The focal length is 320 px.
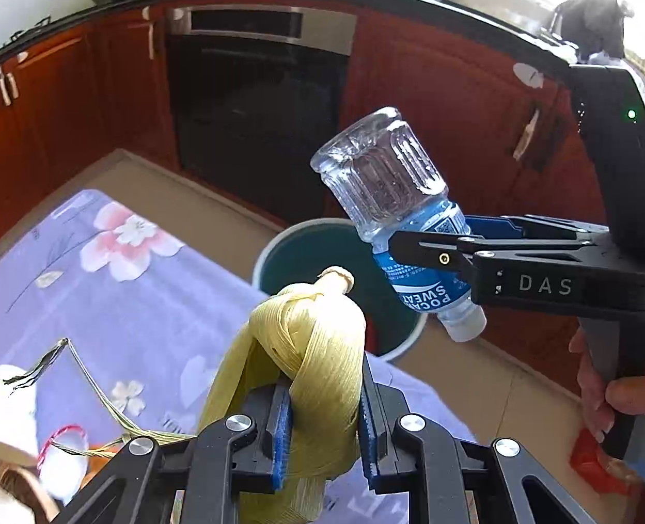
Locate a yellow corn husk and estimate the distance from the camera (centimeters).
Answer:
[311, 358], 8.6 centimeters

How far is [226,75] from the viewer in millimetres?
679

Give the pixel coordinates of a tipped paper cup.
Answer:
[9,414]

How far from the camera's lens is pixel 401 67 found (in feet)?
1.554

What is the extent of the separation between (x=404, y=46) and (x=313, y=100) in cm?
23.6

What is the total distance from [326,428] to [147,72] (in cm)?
114.4

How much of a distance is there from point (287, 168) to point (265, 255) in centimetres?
44.6

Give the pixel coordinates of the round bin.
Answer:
(331, 259)

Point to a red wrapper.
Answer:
(595, 461)

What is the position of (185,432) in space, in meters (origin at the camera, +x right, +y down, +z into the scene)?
(-0.115, 0.140, 0.219)

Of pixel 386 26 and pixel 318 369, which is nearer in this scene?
pixel 318 369

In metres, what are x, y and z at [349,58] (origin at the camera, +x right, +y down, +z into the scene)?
(0.050, -0.385, 0.508)

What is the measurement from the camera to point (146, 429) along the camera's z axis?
0.212 metres

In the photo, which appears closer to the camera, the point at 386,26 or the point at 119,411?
the point at 119,411

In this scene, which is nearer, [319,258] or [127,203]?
[319,258]

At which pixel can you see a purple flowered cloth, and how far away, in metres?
[125, 301], 0.290 metres

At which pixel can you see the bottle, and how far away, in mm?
(383, 182), 163 mm

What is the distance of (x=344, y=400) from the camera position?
0.277ft

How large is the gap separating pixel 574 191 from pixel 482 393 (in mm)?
599

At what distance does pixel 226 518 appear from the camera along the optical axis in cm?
4.2

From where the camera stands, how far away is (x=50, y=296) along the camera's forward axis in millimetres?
276

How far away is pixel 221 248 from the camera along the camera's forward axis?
0.970m

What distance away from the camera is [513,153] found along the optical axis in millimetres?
458
